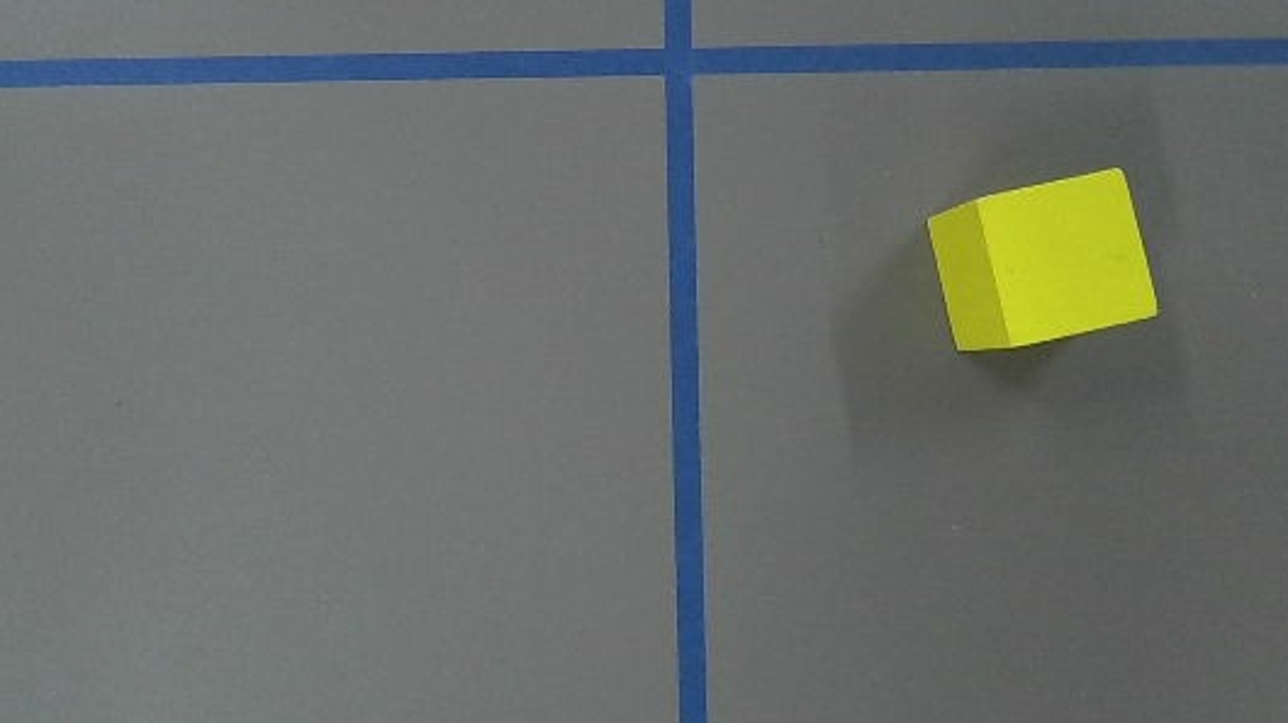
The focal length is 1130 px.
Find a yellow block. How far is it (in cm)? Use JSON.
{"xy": [1043, 259], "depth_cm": 36.5}
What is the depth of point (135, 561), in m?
0.414
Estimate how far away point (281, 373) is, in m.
0.417
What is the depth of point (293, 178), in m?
0.420
